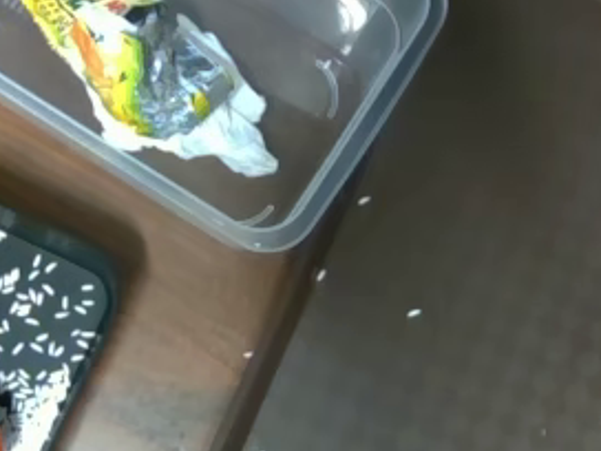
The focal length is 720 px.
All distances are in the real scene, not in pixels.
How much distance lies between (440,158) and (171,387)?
0.589ft

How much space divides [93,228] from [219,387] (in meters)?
0.101

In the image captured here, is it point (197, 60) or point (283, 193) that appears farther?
point (283, 193)

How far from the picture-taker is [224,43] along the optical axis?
376mm

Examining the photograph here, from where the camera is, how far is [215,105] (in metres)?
0.335

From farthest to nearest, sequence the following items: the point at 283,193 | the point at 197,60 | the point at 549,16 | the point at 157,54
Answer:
1. the point at 549,16
2. the point at 283,193
3. the point at 197,60
4. the point at 157,54

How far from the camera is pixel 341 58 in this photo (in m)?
0.381

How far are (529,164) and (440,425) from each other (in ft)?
0.465

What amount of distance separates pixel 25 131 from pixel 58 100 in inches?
0.90

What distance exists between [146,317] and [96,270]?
34mm

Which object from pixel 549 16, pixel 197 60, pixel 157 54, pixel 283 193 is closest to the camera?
pixel 157 54

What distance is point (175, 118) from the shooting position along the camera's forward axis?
0.315 meters

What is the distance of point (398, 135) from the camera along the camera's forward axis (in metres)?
0.377

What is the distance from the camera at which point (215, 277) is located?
35.6 centimetres

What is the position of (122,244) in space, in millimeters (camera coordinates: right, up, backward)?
(-89, -10, -354)

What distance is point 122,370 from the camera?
34.2cm

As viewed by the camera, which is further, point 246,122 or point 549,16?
point 549,16

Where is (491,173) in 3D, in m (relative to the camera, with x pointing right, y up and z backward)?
(0.097, 0.026, -0.380)

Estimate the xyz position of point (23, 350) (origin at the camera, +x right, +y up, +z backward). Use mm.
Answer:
(-134, -60, -334)

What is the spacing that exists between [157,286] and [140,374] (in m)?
0.044

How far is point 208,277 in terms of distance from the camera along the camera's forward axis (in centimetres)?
35.5

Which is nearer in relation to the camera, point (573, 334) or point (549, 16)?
point (573, 334)

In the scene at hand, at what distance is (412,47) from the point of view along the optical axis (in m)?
0.299
